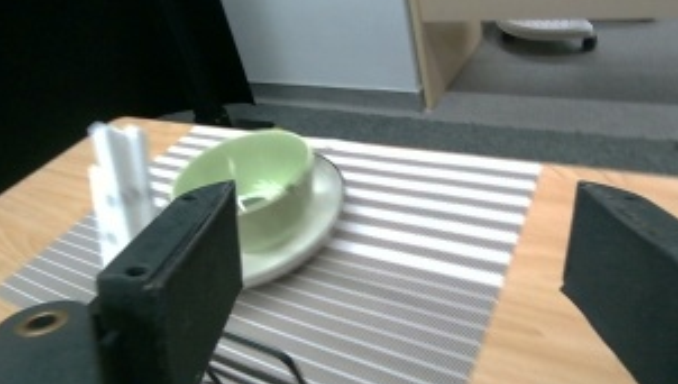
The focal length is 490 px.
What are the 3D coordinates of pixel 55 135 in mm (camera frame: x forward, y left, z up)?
(1580, 899, 179)

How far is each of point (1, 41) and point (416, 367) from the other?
155.5 cm

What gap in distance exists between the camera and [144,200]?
8.34 inches

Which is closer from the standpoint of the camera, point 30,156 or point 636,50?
point 30,156

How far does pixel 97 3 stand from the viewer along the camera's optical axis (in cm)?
156.7

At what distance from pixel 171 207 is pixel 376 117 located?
5.506 ft

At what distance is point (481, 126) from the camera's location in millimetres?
1542

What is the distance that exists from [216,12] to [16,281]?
1265mm

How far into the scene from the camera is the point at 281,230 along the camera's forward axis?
398 mm

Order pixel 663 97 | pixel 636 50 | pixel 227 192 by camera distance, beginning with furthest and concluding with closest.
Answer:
1. pixel 636 50
2. pixel 663 97
3. pixel 227 192

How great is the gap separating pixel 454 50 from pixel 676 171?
0.878 meters

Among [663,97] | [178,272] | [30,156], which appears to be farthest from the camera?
[30,156]

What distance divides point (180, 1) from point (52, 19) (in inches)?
14.67

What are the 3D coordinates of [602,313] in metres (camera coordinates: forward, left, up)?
(0.085, -0.047, -0.022)

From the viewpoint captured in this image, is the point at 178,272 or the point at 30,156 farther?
the point at 30,156

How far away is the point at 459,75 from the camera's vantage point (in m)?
1.843

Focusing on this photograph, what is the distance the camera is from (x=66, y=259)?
50.0cm

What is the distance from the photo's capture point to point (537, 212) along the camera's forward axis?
15.57 inches

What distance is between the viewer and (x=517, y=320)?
32.3 centimetres

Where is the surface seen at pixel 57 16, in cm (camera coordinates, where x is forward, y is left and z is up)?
(148.3, 84.4, 52.7)

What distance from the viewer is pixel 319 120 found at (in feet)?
5.993

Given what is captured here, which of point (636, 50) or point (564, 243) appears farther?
point (636, 50)

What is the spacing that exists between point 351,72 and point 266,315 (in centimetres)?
149.0
